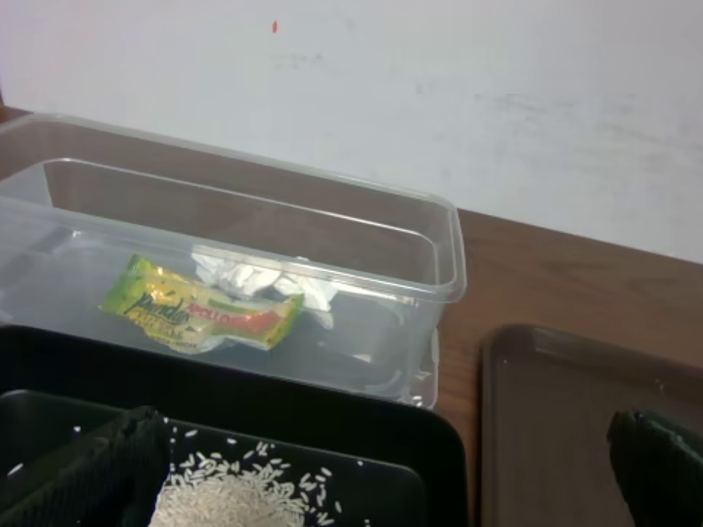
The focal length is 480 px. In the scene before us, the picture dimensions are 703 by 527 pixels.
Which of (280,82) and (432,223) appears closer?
(432,223)

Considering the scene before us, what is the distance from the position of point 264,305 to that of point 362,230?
0.404ft

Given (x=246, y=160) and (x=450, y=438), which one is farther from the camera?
(x=246, y=160)

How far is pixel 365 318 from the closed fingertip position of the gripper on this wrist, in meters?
0.182

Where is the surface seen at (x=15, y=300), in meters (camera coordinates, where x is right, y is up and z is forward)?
(-0.207, -0.023, 0.308)

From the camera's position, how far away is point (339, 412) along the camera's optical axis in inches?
10.46

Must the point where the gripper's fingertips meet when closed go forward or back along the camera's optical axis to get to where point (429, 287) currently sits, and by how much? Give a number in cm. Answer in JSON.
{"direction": "forward", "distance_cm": 16.4}

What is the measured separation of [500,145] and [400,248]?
0.913 feet

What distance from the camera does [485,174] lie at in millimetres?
596

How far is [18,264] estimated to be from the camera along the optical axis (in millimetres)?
288

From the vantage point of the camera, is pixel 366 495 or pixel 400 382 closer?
pixel 366 495

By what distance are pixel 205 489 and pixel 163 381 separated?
0.209ft

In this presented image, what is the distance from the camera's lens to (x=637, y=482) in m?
0.084

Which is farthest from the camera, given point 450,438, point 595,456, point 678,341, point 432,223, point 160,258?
point 678,341

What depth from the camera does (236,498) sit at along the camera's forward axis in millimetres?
243

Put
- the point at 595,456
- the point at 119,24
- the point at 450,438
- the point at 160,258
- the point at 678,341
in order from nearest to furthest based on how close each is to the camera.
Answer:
the point at 450,438 < the point at 160,258 < the point at 595,456 < the point at 678,341 < the point at 119,24

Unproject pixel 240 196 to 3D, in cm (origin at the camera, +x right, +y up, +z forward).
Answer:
(-8.4, 5.1, 37.3)

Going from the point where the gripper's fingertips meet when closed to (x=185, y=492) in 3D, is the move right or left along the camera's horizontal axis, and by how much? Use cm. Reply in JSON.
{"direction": "left", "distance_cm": 8.9}

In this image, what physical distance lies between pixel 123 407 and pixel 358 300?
0.147 meters

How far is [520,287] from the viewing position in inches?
18.40

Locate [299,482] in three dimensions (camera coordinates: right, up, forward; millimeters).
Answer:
(-27, -117, 255)

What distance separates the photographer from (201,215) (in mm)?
384

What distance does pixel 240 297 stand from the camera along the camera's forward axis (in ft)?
0.922

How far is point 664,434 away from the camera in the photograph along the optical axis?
0.077 metres

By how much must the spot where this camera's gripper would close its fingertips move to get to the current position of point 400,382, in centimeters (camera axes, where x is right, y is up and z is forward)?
(2.6, -4.5, 21.6)

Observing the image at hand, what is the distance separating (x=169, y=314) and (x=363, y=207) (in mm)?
158

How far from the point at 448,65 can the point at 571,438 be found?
420mm
